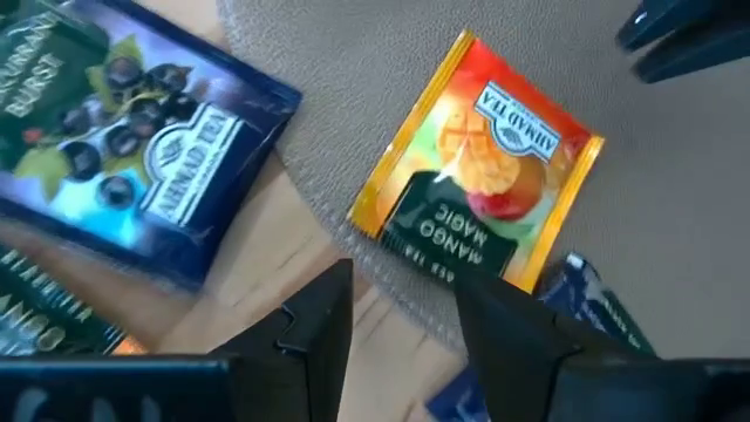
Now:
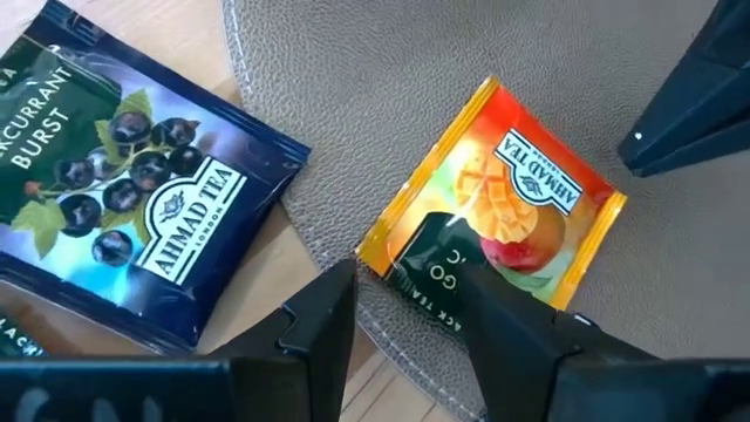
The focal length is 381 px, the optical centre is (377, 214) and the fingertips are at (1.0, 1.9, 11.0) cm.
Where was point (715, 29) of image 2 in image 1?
out of view
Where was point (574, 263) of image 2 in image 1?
[556, 208]
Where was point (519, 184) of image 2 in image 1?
[500, 137]
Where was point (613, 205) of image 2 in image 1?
[591, 149]
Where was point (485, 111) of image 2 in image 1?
[463, 66]
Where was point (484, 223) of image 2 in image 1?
[469, 178]
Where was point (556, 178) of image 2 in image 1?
[535, 128]
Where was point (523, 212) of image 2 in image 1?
[505, 165]
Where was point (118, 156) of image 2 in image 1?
[113, 103]
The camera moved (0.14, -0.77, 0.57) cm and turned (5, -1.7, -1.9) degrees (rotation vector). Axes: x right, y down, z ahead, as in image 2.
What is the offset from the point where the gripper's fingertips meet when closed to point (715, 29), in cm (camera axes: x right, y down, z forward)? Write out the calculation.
Same point in image 1: out of view, so can't triangulate
Depth by eye ≈ 11.8 cm
Right of the camera = (x - centre x) * depth / focal length = (715 - 377) * 11.8 / 381 = 10.5 cm
Down from the camera = (y - centre y) * depth / focal length = (29 - 214) * 11.8 / 381 = -5.7 cm
From the fingertips = (right, down, depth) - fingertips = (10.5, -5.7, 11.8) - (1.0, 1.9, 11.0) = (9.5, -7.6, 0.8) cm
Between the fingers? no
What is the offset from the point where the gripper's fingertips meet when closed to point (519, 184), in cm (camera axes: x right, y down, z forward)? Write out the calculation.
Same point in image 1: (500, 137)
Lens distortion: small
With the camera's turn undone = (500, 137) rotated by (-5, 1.7, 1.9) degrees = (513, 175)
Shift in y = 175 - 184 = -9 px, too small to triangulate
Depth by eye ≈ 12.4 cm
Right of the camera = (x - centre x) * depth / focal length = (519 - 377) * 12.4 / 381 = 4.6 cm
Down from the camera = (y - centre y) * depth / focal length = (184 - 214) * 12.4 / 381 = -1.0 cm
From the fingertips = (right, down, depth) - fingertips = (4.6, -1.0, 12.4) - (1.0, 1.9, 11.0) = (3.6, -2.9, 1.4) cm
Between the fingers? no
